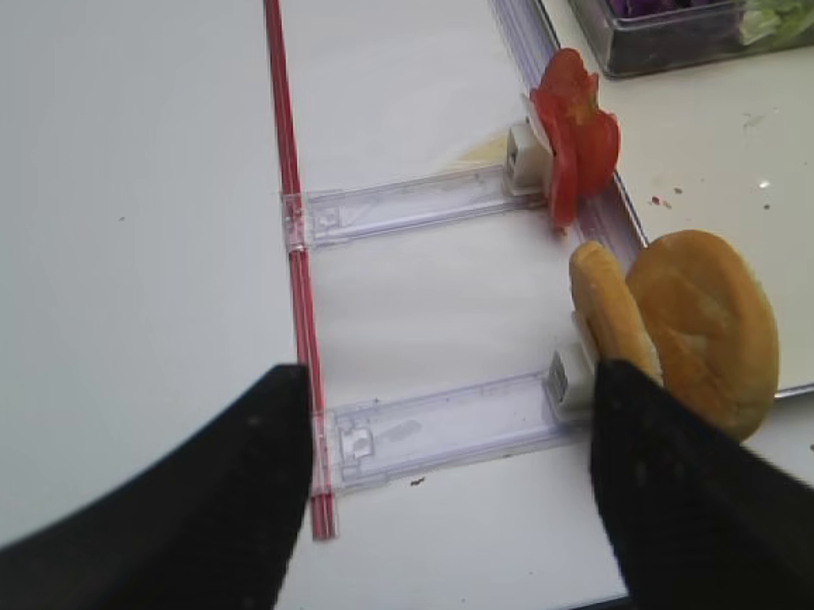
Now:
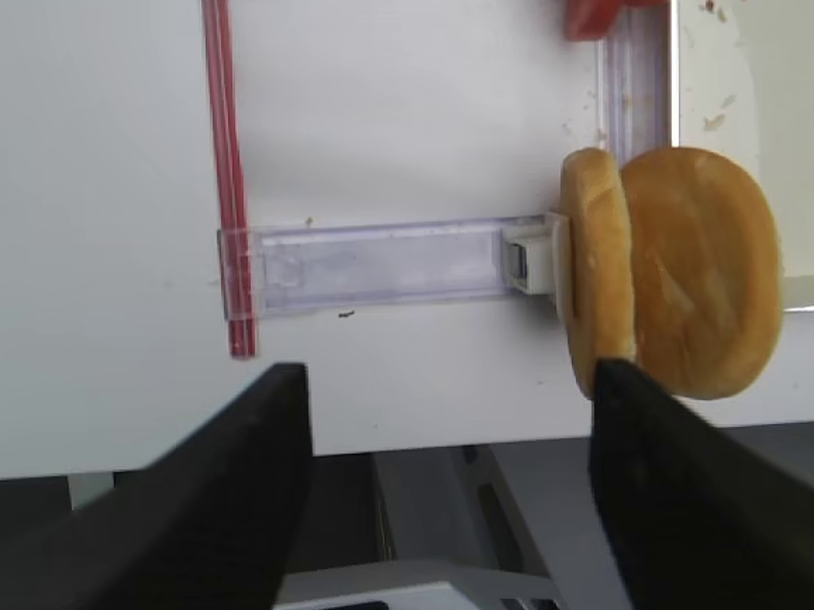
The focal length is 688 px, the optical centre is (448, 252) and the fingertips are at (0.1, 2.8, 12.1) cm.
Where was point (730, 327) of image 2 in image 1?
[730, 324]
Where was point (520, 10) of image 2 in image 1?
[517, 228]
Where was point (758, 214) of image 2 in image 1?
[716, 241]
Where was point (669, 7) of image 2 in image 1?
[614, 181]
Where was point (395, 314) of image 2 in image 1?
[462, 474]
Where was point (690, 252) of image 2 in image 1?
[684, 299]
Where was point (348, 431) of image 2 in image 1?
[437, 608]
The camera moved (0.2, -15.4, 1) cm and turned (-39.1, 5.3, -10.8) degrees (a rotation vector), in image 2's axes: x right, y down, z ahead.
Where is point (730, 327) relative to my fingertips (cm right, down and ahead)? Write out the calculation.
Match in image 1: (730, 324)
Lens distortion: small
Without the rotation = (730, 324) rotated by (39.1, -5.3, 10.8) degrees = (722, -128)
Disparity in y = -128 - 327 = -455 px
Pixels from centre = -128 - 252 = -380 px
Depth = (focal length × move down - pixels from centre × move ahead) / disparity = (688 × (-15.4) - (-380) × 1) / (-455) = (-10595.2 - (-380)) / (-455) = -10215.2 / (-455) = 22.5 cm
Right of the camera = (x - centre x) × depth / focal length = (730 - 448) × 22.5 / 688 = 9.2 cm
Down from the camera = (y - centre y) × depth / focal length = (327 - 252) × 22.5 / 688 = 2.5 cm
Offset = (right, down, depth) - fingertips = (9.2, 2.5, 22.5) - (0.1, 2.8, 12.1) = (9.1, -0.3, 10.4) cm
Between the fingers? no
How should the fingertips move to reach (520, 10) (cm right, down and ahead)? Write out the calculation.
Match in image 1: (517, 228)
Lens distortion: small
Without the rotation = (517, 228) rotated by (39.1, -5.3, 10.8) degrees = (522, -329)
Disparity in y = -329 - 10 = -339 px
Pixels from centre = -329 - 252 = -581 px
Depth = (focal length × move down - pixels from centre × move ahead) / disparity = (688 × (-15.4) - (-581) × 1) / (-339) = (-10595.2 - (-581)) / (-339) = -10014.2 / (-339) = 29.5 cm
Right of the camera = (x - centre x) × depth / focal length = (520 - 448) × 29.5 / 688 = 3.1 cm
Down from the camera = (y - centre y) × depth / focal length = (10 - 252) × 29.5 / 688 = -10.4 cm
Offset = (right, down, depth) - fingertips = (3.1, -10.4, 29.5) - (0.1, 2.8, 12.1) = (3.0, -13.2, 17.4) cm
Between the fingers? no
